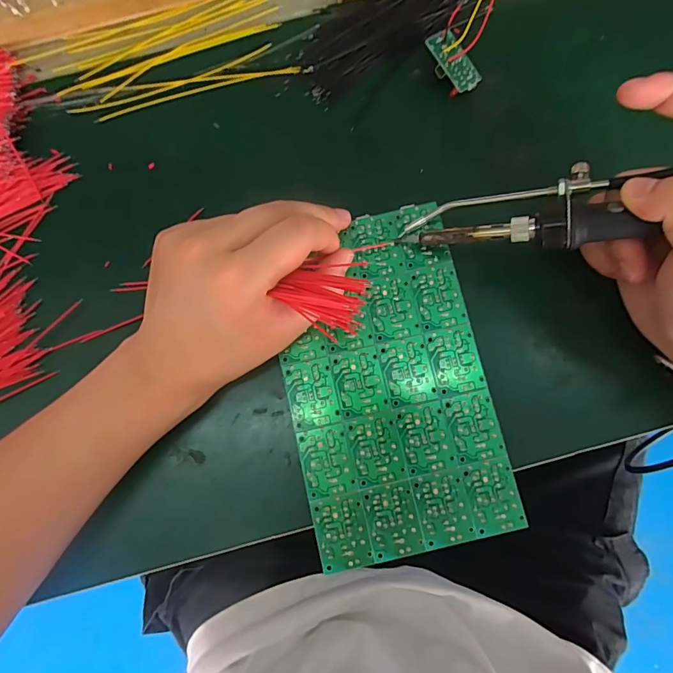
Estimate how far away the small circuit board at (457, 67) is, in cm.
26.2
